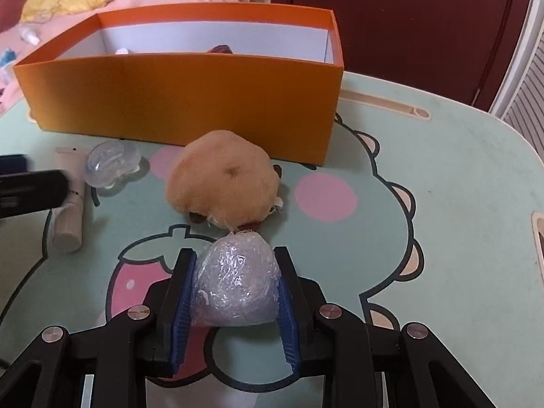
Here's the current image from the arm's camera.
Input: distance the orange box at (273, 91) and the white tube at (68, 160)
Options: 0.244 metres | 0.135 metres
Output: 0.135 metres
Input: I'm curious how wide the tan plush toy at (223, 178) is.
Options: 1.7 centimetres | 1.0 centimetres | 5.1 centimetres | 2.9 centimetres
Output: 5.1 centimetres
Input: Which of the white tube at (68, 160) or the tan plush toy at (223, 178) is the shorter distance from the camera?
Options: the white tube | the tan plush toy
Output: the tan plush toy
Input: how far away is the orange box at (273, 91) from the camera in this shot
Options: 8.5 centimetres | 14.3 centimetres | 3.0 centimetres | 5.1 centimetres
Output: 14.3 centimetres
